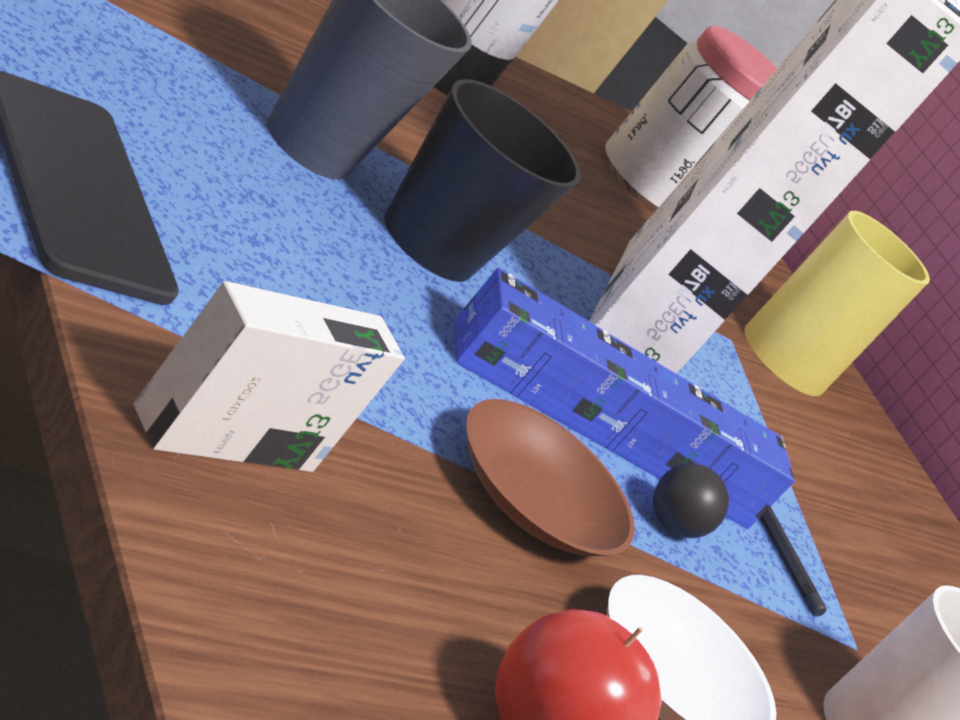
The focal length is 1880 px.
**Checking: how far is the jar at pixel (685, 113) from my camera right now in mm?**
1319 mm

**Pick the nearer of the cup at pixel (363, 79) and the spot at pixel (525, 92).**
the cup at pixel (363, 79)

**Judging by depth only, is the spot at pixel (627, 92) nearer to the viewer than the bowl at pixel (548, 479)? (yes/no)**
no

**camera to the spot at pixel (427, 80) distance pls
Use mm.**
1026 mm

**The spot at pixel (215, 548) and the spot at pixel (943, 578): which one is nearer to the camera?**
the spot at pixel (215, 548)

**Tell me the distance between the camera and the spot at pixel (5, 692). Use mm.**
1566 mm

